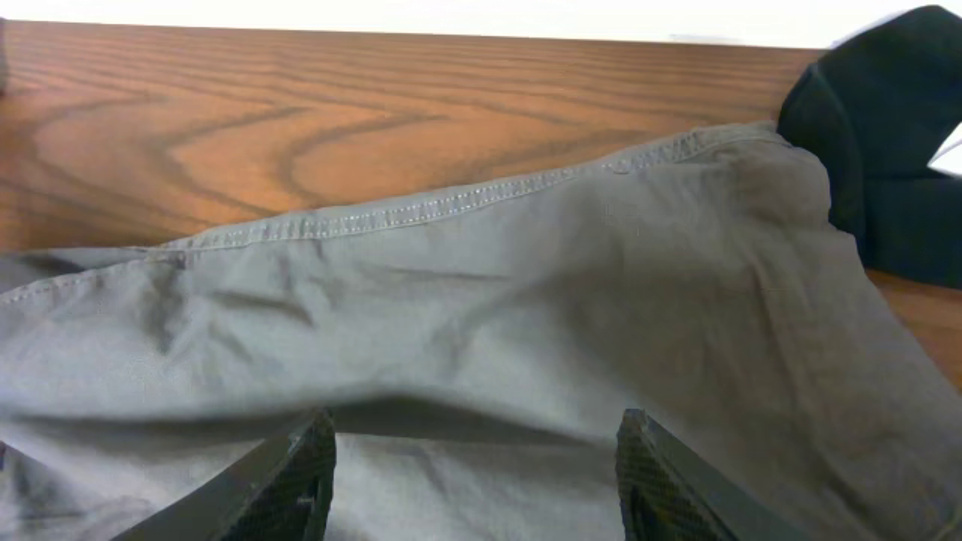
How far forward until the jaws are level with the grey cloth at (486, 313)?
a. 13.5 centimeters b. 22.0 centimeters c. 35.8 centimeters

a

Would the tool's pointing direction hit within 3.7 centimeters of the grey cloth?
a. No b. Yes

a

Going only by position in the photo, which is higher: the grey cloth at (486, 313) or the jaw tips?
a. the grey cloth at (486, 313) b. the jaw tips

a

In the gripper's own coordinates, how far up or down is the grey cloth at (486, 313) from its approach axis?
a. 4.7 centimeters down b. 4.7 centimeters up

a

